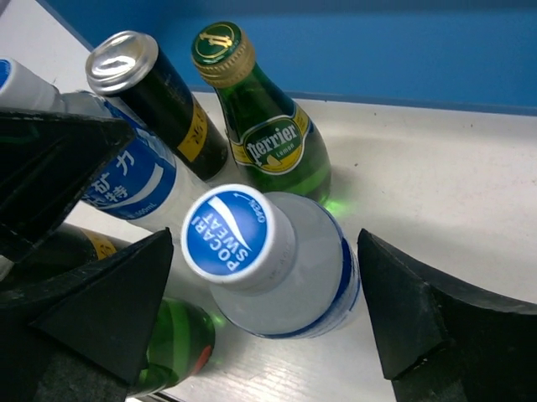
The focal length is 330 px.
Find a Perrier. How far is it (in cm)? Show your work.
Pixel: (278, 148)
Opposite edges: (228, 132), (292, 100)
Apparent size = sqrt((292 - 228)**2 + (132 - 100)**2) = 72 px
Real size ~ 4.3 cm
Depth = focal length * real size / apparent size = 330 * 4.3 / 72 = 19.7 cm
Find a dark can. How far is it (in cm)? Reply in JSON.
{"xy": [127, 67], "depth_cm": 22.2}
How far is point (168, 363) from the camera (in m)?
0.23
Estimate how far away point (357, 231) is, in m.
0.29
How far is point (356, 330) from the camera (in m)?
0.26
